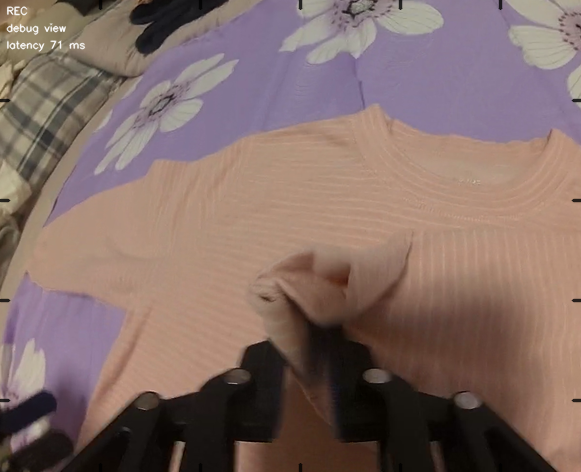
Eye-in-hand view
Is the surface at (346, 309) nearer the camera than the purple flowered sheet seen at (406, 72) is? yes
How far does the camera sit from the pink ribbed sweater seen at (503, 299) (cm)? around 10 centimeters
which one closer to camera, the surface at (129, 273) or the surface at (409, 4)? the surface at (129, 273)
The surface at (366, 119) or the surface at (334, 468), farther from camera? the surface at (366, 119)
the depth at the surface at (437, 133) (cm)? around 17 centimeters
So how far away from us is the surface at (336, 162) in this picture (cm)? around 18 centimeters
